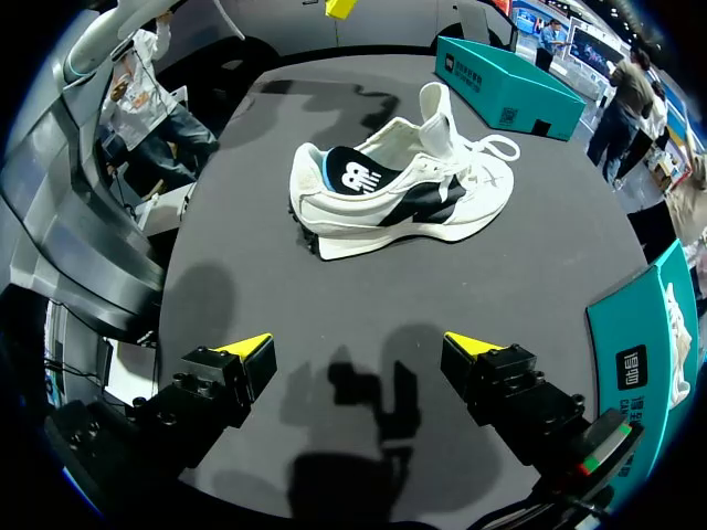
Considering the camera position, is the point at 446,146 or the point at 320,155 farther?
the point at 320,155

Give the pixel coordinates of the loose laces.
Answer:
[499, 147]

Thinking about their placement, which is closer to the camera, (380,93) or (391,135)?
(391,135)

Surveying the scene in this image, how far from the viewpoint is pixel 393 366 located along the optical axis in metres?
0.212

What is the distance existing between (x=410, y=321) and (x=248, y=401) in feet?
0.616

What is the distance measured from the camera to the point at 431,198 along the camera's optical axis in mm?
218

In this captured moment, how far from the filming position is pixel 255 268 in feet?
0.899

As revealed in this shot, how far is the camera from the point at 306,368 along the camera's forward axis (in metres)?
0.216

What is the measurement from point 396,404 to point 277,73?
1.015 m

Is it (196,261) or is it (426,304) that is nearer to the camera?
(426,304)

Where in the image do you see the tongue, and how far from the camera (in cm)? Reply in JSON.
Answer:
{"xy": [439, 110], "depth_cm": 15.2}

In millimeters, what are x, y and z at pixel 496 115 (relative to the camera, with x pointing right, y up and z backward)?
(288, 290, -363)

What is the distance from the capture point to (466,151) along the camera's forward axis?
0.720ft

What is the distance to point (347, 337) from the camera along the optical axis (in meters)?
0.230

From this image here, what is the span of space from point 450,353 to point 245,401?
88 millimetres

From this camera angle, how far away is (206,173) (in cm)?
38.0

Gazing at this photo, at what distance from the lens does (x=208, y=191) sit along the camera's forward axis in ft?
1.160

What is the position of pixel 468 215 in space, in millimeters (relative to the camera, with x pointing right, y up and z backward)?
(126, 44, -246)

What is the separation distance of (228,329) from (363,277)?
0.573ft
